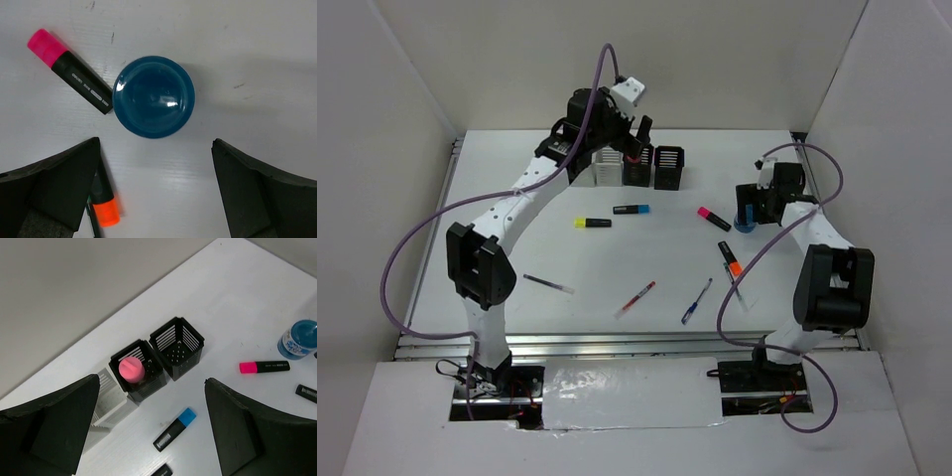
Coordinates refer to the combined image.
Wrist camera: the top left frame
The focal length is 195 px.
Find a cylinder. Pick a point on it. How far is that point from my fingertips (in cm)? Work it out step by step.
Where the fingertips would meet: pixel (155, 142), depth ≈ 14.9 cm
Cylinder: pixel (153, 96), depth ≈ 14.8 cm
Forward = object depth - fingertip depth = 14.8 - 14.9 = -0.1 cm
Right of the fingertips ≈ -0.1 cm
Down from the fingertips ≈ -3.5 cm
Distance = √(forward² + right² + down²) = √((-0.1)² + (-0.1)² + (-3.5)²) = 3.5 cm
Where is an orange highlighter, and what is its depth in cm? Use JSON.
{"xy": [105, 205], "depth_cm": 22.7}
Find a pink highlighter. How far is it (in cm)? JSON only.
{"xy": [69, 71], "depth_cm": 19.7}
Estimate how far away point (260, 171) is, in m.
0.083
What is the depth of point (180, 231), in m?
0.253
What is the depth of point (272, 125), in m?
0.226
